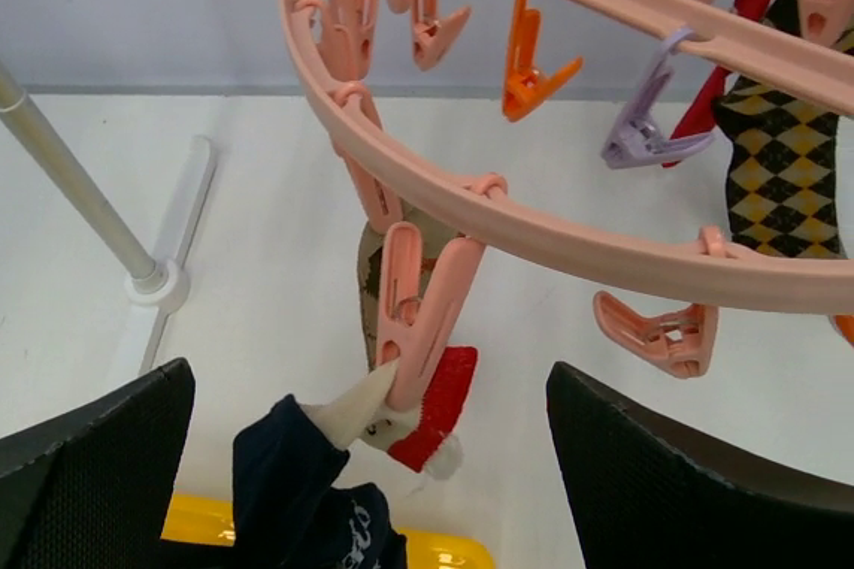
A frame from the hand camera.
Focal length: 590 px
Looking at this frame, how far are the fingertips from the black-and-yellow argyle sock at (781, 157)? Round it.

40 centimetres

